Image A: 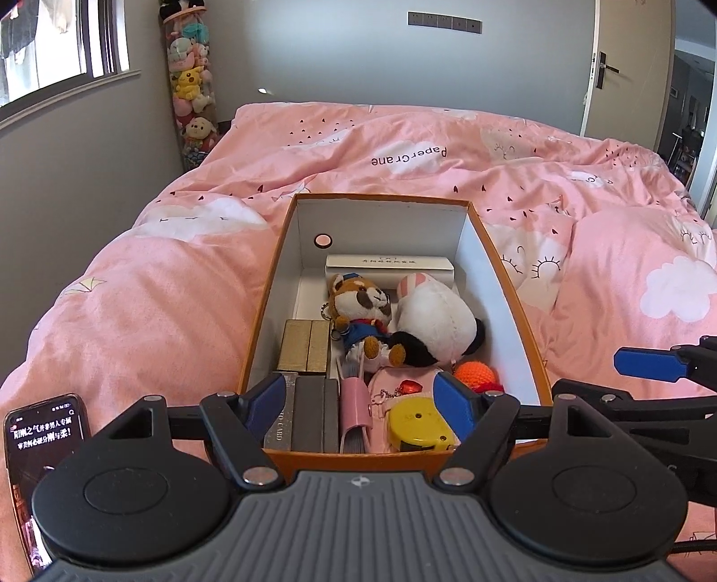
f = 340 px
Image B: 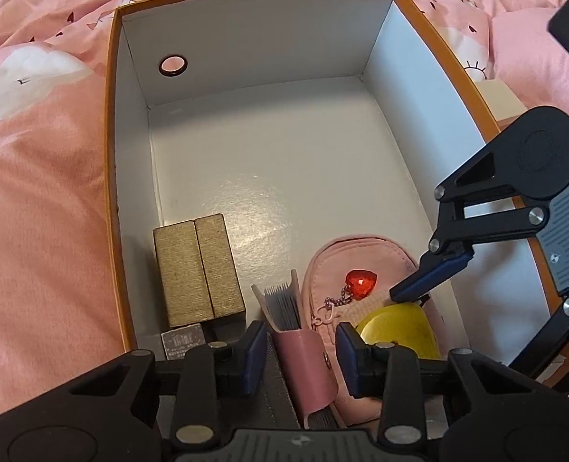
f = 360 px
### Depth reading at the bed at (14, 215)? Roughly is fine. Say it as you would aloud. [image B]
one hundred forty millimetres

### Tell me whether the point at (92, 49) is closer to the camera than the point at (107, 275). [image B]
no

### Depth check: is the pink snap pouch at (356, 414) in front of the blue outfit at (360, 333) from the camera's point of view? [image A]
yes

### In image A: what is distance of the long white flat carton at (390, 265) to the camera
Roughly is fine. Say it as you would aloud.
four hundred millimetres

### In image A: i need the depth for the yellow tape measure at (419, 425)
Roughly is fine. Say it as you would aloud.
two hundred thirty-nine millimetres

